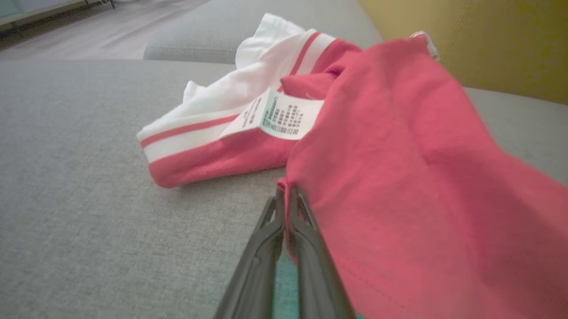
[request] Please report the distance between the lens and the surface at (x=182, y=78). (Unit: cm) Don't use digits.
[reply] Twenty-four centimetres
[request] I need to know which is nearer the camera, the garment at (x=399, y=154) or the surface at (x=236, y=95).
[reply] The garment at (x=399, y=154)
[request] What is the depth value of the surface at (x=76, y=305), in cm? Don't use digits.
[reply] Nine centimetres
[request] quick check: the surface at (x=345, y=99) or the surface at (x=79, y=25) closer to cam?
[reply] The surface at (x=345, y=99)
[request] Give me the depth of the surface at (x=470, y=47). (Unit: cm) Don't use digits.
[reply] Thirty-three centimetres
